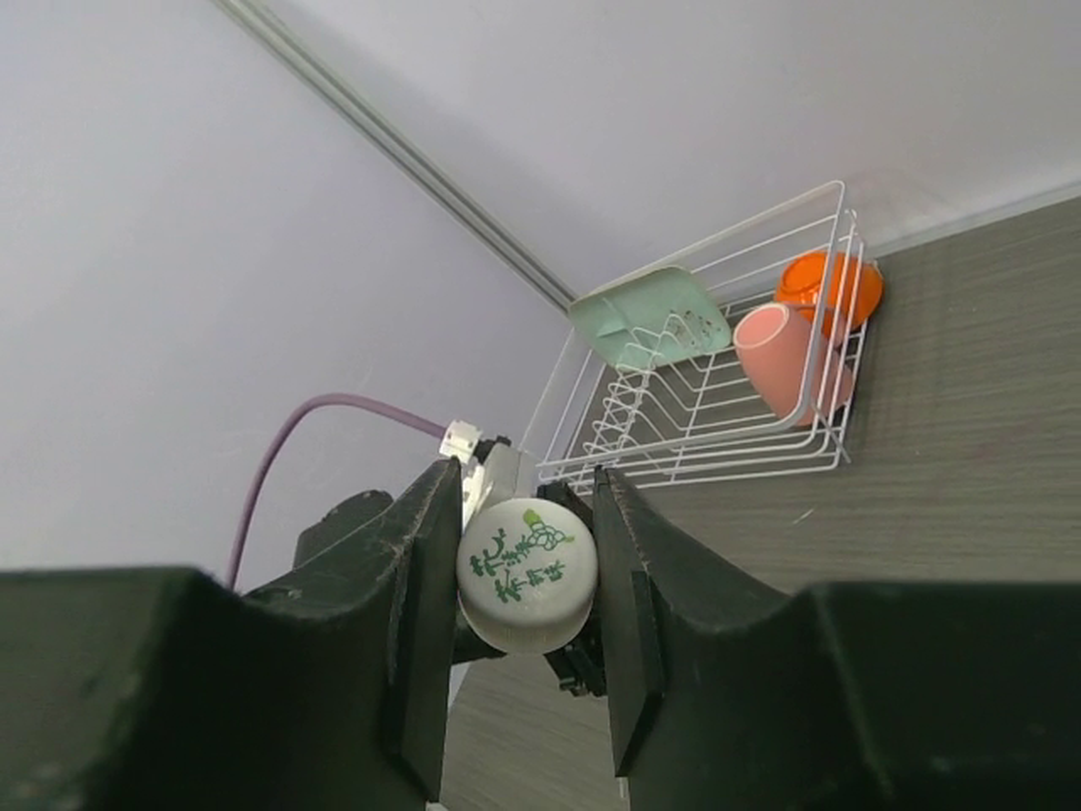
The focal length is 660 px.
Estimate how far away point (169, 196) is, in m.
0.78
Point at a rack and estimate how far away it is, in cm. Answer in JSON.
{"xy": [710, 414], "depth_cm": 77.2}
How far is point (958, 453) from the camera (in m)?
0.53
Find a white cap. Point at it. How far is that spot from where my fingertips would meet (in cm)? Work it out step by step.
Where the fingertips would meet: at (530, 484), depth ≈ 14.9 cm
White cap: at (527, 576), depth ≈ 12.8 cm
Forward = object depth − fingertip depth = 12.8 − 14.9 = -2.1 cm
Right of the fingertips ≈ 0.0 cm
Down from the fingertips ≈ 1.5 cm
Straight-line distance = √(forward² + right² + down²) = √((-2.1)² + 0.0² + 1.5²) = 2.6 cm
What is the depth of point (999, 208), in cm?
65.1
